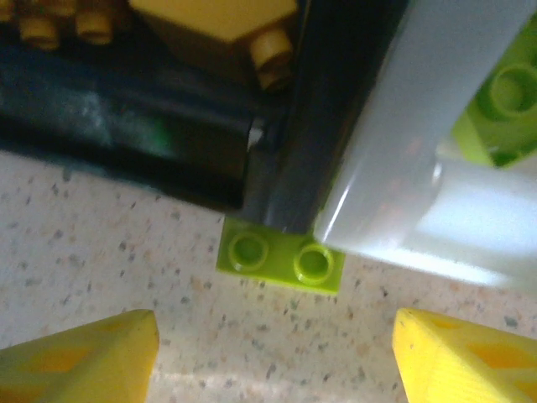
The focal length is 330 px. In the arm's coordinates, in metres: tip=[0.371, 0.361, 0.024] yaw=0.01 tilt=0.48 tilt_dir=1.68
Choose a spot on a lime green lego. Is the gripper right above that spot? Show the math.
Lime green lego: at (279, 262)
Going straight down, the gripper lands at: (275, 317)
Gap right in the image ≈ 0.002 m
Gap up in the image ≈ 0.020 m
Image right, in the arm's axes = (cos(yaw), sin(yaw)) = (cos(0.01), sin(0.01)) = (1.000, 0.010)
Image up, in the arm's axes = (-sin(yaw), cos(yaw)) = (-0.010, 1.000)
Move = gap right × image right + gap up × image up = 0.002 × (1.000, 0.010) + 0.020 × (-0.010, 1.000) = (0.002, 0.020) m
Goal = tip + move = (0.371, 0.361) + (0.002, 0.020) = (0.373, 0.381) m
Distance to move = √(0.002² + 0.020²) = 0.02010 m
Lined up (within 0.02 m)? 0.02010 ≥ 0.02, so no
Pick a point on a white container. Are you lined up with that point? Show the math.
White container: at (394, 143)
Going straight down, the gripper lands at: (275, 317)
Gap right in the image ≈ 0.019 m
Gap up in the image ≈ 0.042 m
Image right, in the arm's axes = (cos(yaw), sin(yaw)) = (cos(0.01), sin(0.01)) = (1.000, 0.010)
Image up, in the arm's axes = (-sin(yaw), cos(yaw)) = (-0.010, 1.000)
Move = gap right × image right + gap up × image up = 0.019 × (1.000, 0.010) + 0.042 × (-0.010, 1.000) = (0.019, 0.042) m
Goal = tip + move = (0.371, 0.361) + (0.019, 0.042) = (0.390, 0.403) m
Distance to move = √(0.019² + 0.042²) = 0.046 m
Lined up (within 0.02 m)? 0.046 ≥ 0.02, so no
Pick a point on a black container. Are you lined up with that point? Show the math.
Black container: at (126, 126)
Going straight down, the gripper lands at: (275, 317)
Gap right in the image ≈ -0.025 m
Gap up in the image ≈ 0.048 m
Image right, in the arm's axes = (cos(yaw), sin(yaw)) = (cos(0.01), sin(0.01)) = (1.000, 0.010)
Image up, in the arm's axes = (-sin(yaw), cos(yaw)) = (-0.010, 1.000)
Move = gap right × image right + gap up × image up = -0.025 × (1.000, 0.010) + 0.048 × (-0.010, 1.000) = (-0.025, 0.048) m
Goal = tip + move = (0.371, 0.361) + (-0.025, 0.048) = (0.346, 0.409) m
Distance to move = √((-0.025)² + 0.048²) = 0.054 m
Lined up (within 0.02 m)? 0.054 ≥ 0.02, so no
